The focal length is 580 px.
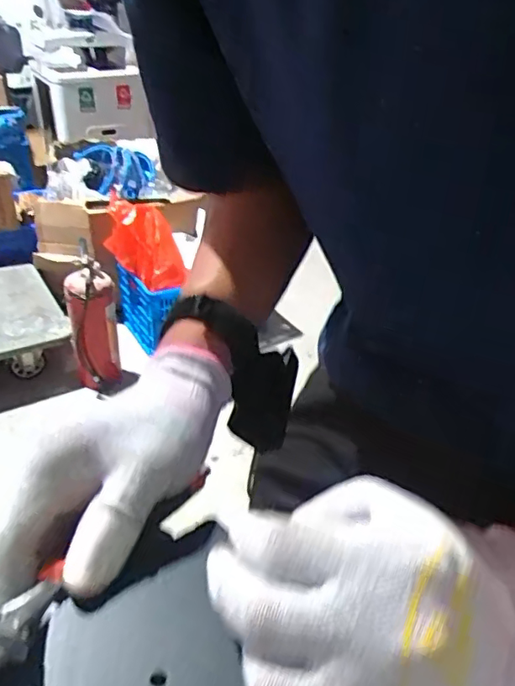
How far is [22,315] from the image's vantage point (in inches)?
70.59

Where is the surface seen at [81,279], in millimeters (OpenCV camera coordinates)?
(-496, -180, 1625)

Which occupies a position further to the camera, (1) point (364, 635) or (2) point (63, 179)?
(2) point (63, 179)

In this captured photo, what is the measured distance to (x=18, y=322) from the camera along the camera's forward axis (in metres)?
1.764

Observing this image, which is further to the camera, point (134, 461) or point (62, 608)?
point (134, 461)

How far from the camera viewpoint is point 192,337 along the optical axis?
0.324 m

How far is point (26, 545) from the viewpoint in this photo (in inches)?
9.87

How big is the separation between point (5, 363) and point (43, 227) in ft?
1.861

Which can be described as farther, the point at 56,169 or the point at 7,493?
the point at 56,169

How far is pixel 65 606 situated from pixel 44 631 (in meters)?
0.011

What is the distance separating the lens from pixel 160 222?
191.5 centimetres

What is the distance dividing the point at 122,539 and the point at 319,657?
0.338ft

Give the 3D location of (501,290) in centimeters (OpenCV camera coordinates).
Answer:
(13.7, -3.0, 32.2)

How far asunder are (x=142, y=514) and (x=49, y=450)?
160.0 cm

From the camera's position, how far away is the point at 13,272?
198.5 centimetres

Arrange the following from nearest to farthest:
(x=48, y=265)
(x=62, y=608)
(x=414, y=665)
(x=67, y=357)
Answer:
1. (x=414, y=665)
2. (x=62, y=608)
3. (x=67, y=357)
4. (x=48, y=265)

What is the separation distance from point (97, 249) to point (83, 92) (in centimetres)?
112.1

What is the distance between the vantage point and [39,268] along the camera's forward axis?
201.0cm

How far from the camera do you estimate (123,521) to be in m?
0.247

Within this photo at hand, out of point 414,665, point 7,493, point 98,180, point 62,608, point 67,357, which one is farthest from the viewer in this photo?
point 98,180

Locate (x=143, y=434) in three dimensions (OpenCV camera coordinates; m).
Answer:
(-0.053, 0.043, 0.269)

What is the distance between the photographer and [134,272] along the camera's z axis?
189.1 centimetres

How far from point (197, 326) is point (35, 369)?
1588 millimetres
